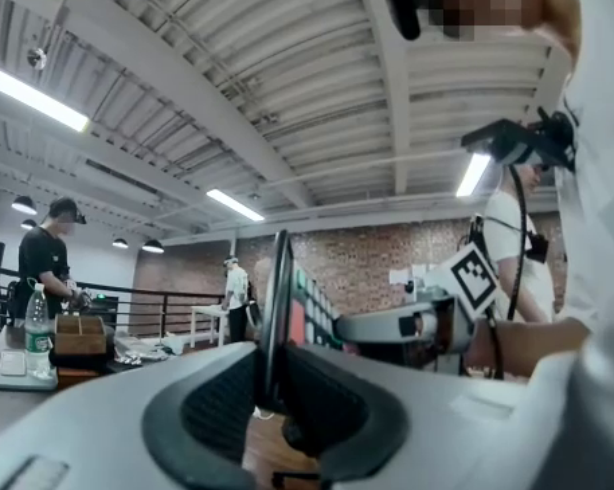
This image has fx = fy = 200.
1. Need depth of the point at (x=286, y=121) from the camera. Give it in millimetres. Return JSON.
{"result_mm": 2072}
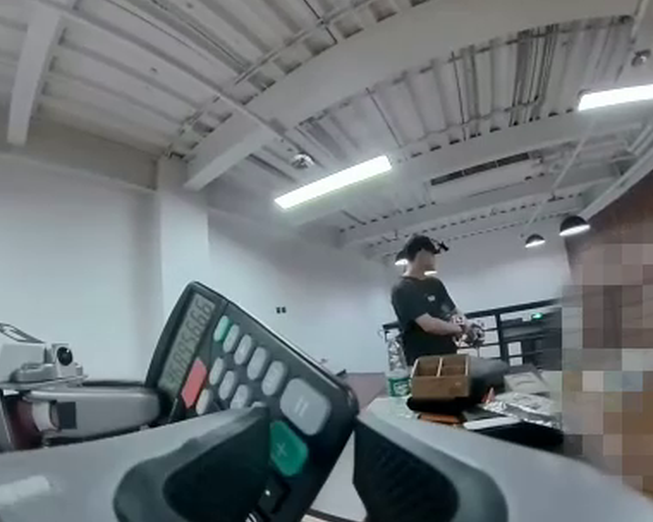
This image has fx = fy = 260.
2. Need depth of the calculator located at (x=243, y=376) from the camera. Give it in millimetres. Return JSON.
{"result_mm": 116}
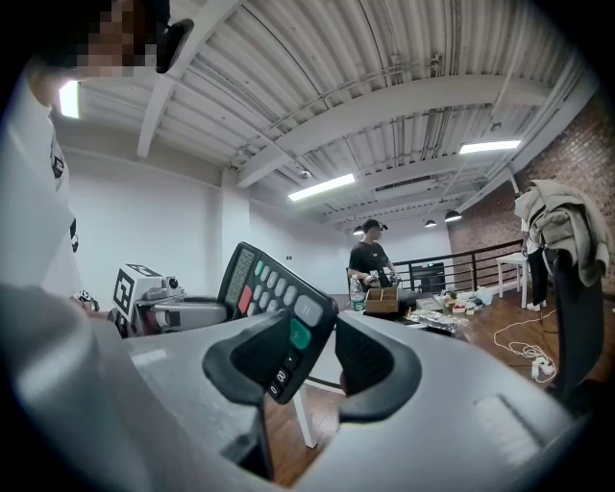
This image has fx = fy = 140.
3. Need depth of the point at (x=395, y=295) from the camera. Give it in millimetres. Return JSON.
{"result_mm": 779}
